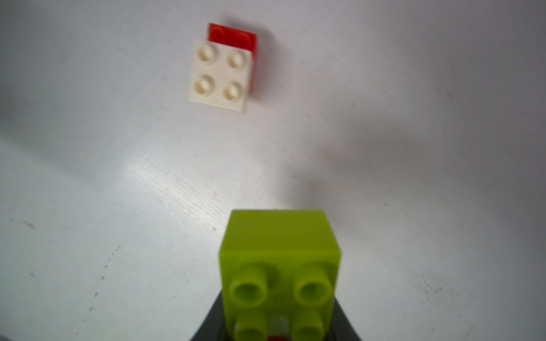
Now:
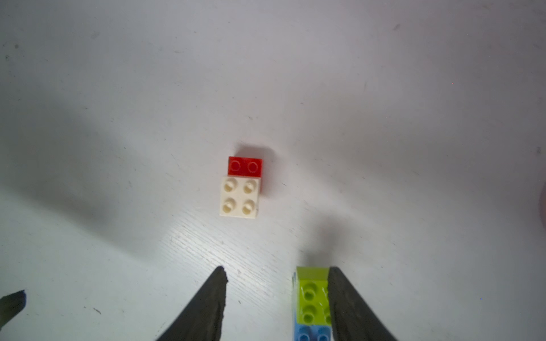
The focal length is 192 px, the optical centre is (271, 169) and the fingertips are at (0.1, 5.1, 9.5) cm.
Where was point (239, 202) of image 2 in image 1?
[219, 83]
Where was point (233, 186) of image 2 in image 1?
[212, 56]
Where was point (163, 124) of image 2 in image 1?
out of view
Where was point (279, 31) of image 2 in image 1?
out of view
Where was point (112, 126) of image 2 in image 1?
out of view
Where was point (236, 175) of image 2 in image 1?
[218, 43]
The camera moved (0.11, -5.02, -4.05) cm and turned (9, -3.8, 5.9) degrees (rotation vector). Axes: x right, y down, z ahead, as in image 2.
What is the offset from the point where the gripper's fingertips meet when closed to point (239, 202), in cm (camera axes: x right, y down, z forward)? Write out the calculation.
Match in image 1: (219, 83)
Lens distortion: small
Without the rotation = (219, 83) rotated by (-9, 3.8, -5.9) degrees = (228, 123)
Shift in y = 123 - 202 = -79 px
Pixels from centre = 123 - 169 = -46 px
Depth = (focal length * move down - pixels from centre * move ahead) / shift = (192 * (-5.02) - (-46) * (-4.05)) / (-79) = (-963.84 - 186.3) / (-79) = -1150.14 / (-79) = 14.6 cm
Right of the camera: about -2.5 cm
Down from the camera: about 2.3 cm
From the fingertips = (right, down, depth) - fingertips = (-2.5, 2.3, 14.6) - (0.1, 5.1, 9.5) = (-2.6, -2.8, 5.1) cm
Is that point where the fingertips would close? no
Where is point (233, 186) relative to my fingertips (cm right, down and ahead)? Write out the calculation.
Match in image 1: (212, 56)
Lens distortion: small
Without the rotation = (212, 56) rotated by (-9, 3.8, -5.9) degrees = (221, 100)
Shift in y = 100 - 186 = -86 px
Pixels from centre = 100 - 169 = -69 px
Depth = (focal length * move down - pixels from centre * move ahead) / shift = (192 * (-5.02) - (-69) * (-4.05)) / (-86) = (-963.84 - 279.45) / (-86) = -1243.29 / (-86) = 14.5 cm
Right of the camera = (x - centre x) * depth / focal length = (233 - 271) * 14.5 / 192 = -2.9 cm
Down from the camera = (y - centre y) * depth / focal length = (186 - 169) * 14.5 / 192 = 1.3 cm
From the fingertips = (right, down, depth) - fingertips = (-2.9, 1.3, 14.5) - (0.1, 5.1, 9.5) = (-3.0, -3.8, 5.0) cm
Is that point where the fingertips would close? no
